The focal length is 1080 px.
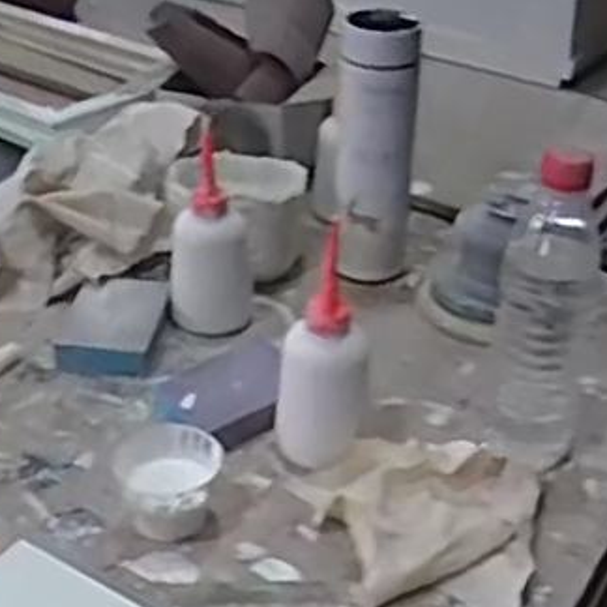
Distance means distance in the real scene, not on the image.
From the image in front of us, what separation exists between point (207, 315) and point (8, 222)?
0.18m

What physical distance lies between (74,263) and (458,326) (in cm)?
31.1

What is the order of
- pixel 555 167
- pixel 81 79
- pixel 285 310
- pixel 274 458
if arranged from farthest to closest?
pixel 81 79 → pixel 285 310 → pixel 274 458 → pixel 555 167

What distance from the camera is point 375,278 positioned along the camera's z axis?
923mm

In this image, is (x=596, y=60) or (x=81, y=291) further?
(x=596, y=60)

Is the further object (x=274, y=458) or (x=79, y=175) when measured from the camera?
(x=79, y=175)

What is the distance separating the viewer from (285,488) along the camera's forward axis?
0.70 m

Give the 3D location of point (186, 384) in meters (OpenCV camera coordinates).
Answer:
(-0.082, 0.057, 0.757)

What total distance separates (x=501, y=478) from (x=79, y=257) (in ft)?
1.27

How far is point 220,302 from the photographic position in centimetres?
84.2

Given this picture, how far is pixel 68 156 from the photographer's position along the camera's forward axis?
921 mm

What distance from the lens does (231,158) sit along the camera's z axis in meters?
0.92

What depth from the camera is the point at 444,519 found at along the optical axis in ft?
2.16

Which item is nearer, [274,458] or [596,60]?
[274,458]

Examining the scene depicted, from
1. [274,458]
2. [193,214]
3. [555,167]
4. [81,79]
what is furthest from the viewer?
[81,79]

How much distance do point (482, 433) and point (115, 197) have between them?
345 millimetres

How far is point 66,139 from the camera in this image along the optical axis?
36.45 inches

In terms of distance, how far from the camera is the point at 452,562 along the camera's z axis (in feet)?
2.10

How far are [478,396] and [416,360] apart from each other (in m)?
0.06

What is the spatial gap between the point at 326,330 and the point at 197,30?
46.9 centimetres

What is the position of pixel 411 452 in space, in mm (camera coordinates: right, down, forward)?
(72, 99, 716)

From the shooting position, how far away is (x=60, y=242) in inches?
36.09

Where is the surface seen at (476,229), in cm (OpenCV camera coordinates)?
(13.8, -5.9, 85.6)
